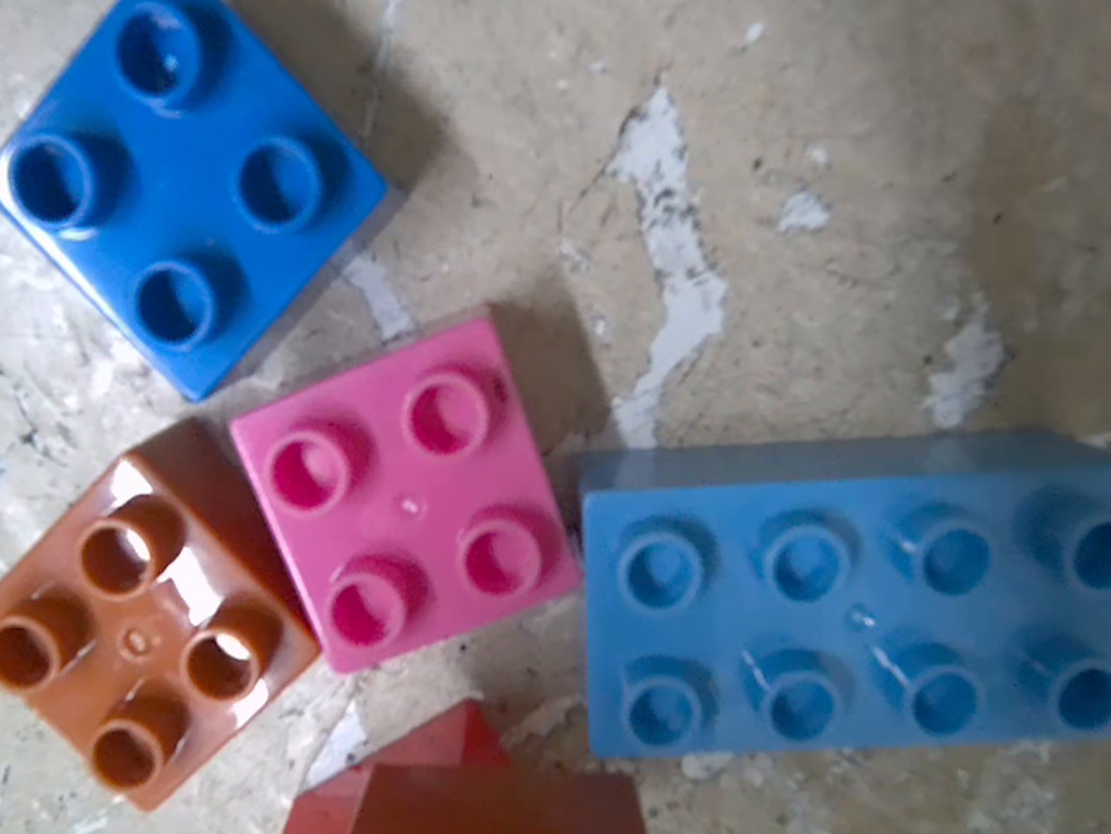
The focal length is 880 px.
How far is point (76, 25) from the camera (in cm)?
10.7
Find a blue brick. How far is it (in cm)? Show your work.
Position in the image: (180, 172)
Opposite edges: (74, 282), (286, 70)
Size in the image = sqrt((286 - 74)^2 + (282 - 70)^2) = 300 px
Physical size: about 3.1 cm
Distance from the camera = focal length * physical size / size in the image = 880 * 3.1 / 300 = 9.1 cm
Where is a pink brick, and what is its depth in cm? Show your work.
Position in the image: (397, 471)
Opposite edges: (357, 368), (461, 632)
Size in the image = sqrt((461 - 357)^2 + (632 - 368)^2) = 284 px
Physical size: about 3.1 cm
Distance from the camera = focal length * physical size / size in the image = 880 * 3.1 / 284 = 9.6 cm
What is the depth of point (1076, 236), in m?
0.110
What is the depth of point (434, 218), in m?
0.111
